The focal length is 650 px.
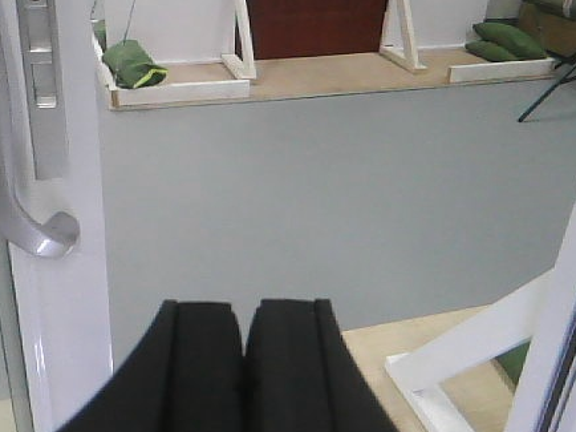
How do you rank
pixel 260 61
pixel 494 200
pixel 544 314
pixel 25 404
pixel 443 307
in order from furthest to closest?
pixel 260 61
pixel 494 200
pixel 443 307
pixel 544 314
pixel 25 404

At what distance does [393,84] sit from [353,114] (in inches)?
16.92

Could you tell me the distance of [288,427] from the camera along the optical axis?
0.271 feet

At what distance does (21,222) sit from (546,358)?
2.499ft

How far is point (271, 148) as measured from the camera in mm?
2496

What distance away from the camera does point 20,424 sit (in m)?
0.646

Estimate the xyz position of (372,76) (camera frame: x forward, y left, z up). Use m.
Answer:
(3.252, -0.418, 0.696)

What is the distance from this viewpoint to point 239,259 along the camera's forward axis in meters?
1.848

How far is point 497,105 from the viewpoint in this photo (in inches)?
121.62

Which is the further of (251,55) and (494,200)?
(251,55)

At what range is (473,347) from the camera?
1.207 meters

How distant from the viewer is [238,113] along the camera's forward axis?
2777 millimetres

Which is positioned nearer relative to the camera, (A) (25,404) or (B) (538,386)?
(A) (25,404)

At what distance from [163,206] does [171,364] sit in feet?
6.594

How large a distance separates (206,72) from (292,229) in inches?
54.55

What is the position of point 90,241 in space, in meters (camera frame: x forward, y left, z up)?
(0.549, 0.168, -0.022)

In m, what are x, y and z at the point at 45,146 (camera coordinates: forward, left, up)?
(0.493, 0.187, 0.053)

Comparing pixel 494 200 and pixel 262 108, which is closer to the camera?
pixel 494 200

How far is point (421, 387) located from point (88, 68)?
1.106 metres

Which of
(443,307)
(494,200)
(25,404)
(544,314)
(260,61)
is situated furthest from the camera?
(260,61)

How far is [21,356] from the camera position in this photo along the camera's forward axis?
583 mm

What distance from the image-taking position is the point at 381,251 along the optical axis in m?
1.942

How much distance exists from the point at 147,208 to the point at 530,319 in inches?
51.93
